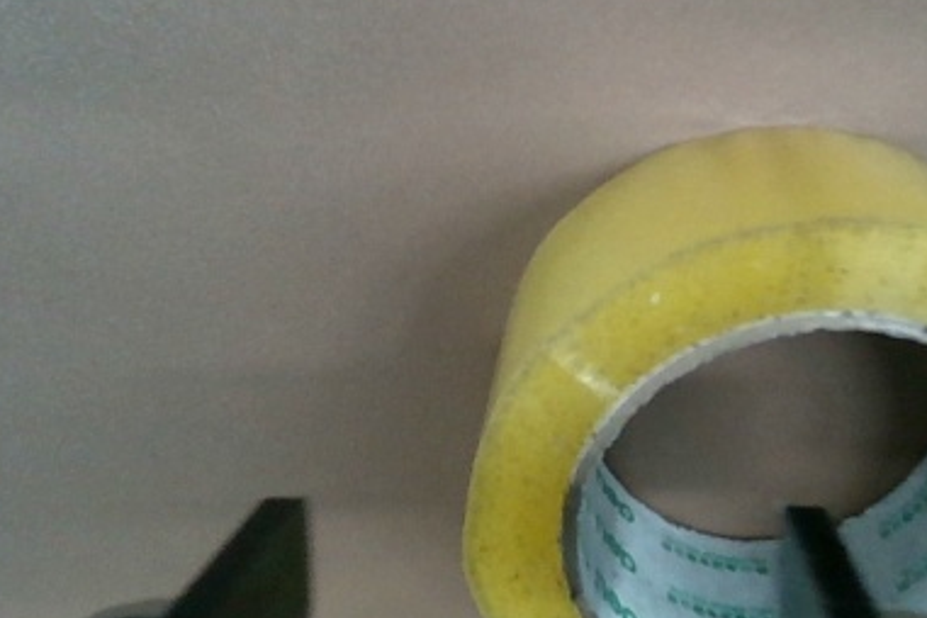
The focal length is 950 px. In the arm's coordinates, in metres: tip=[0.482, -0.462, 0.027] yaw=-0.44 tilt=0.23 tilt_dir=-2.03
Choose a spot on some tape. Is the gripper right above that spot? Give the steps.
Tape: pixel (794, 251)
Spot straight below the gripper: (544, 569)
Offset right in the picture: about 0.038 m
Offset up in the picture: about 0.065 m
Picture right, in the arm's axes = (cos(yaw), sin(yaw)) = (cos(-0.44), sin(-0.44)) = (0.905, -0.426)
Picture up, in the arm's axes = (-sin(yaw), cos(yaw)) = (0.426, 0.905)
Move = offset right * picture right + offset up * picture up = 0.038 * (0.905, -0.426) + 0.065 * (0.426, 0.905) = (0.062, 0.043) m
Goal = tip + move = (0.482, -0.462) + (0.062, 0.043) = (0.544, -0.419) m
Distance to move = sqrt(0.062^2 + 0.043^2) = 0.075 m
Lined up (within 0.02 m)? 0.075 >= 0.02, so no
